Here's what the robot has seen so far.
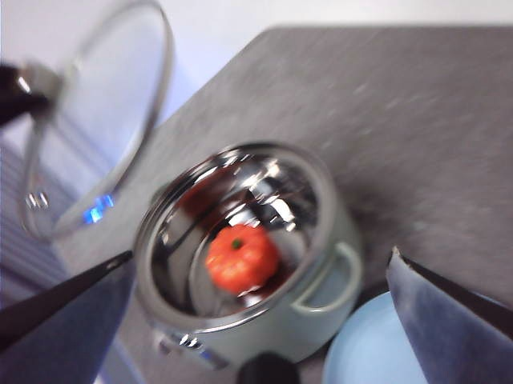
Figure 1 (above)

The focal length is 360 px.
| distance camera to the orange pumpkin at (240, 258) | 38.2 centimeters. |
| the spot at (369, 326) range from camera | 37.4 centimeters. |
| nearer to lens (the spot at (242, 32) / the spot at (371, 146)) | The spot at (371, 146). |
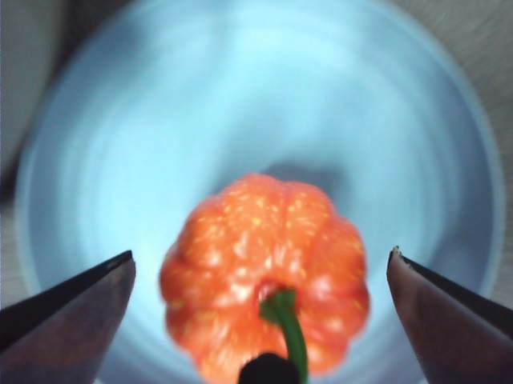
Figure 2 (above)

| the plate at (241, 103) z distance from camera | 17.6 centimeters. |
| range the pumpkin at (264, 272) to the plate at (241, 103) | 9.1 centimeters. |
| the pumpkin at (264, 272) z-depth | 11.8 centimeters. |
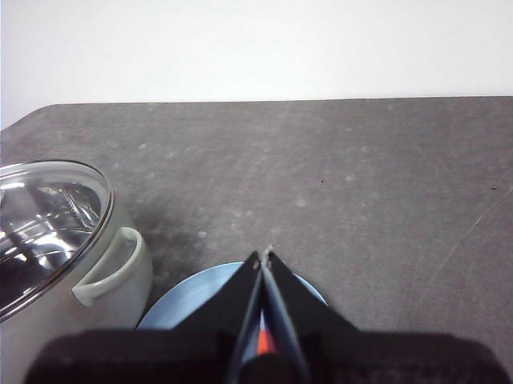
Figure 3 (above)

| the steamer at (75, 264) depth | 28.9 centimeters. |
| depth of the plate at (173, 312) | 38.0 centimeters. |
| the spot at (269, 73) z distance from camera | 76.8 centimeters. |
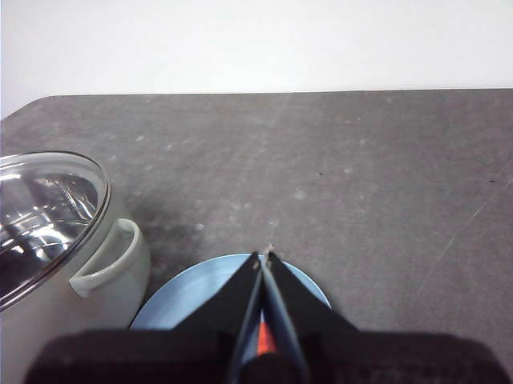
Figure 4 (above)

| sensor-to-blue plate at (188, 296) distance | 38.9 centimeters. |
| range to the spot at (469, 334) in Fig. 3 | 33.1 centimeters. |
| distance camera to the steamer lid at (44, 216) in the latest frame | 43.6 centimeters. |
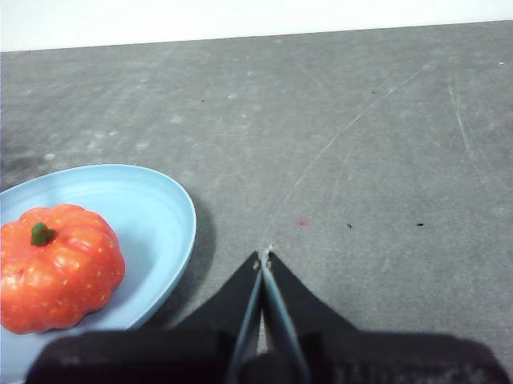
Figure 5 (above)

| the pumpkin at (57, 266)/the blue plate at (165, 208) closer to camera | The pumpkin. |
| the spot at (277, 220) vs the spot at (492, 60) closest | The spot at (277, 220). |
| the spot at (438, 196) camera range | 30.0 centimeters. |
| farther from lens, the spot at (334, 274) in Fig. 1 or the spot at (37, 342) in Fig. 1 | The spot at (334, 274) in Fig. 1. |
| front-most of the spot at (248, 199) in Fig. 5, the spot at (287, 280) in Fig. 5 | The spot at (287, 280) in Fig. 5. |
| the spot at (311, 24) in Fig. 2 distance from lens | 16.1 centimeters. |
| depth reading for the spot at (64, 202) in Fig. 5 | 31.8 centimeters. |
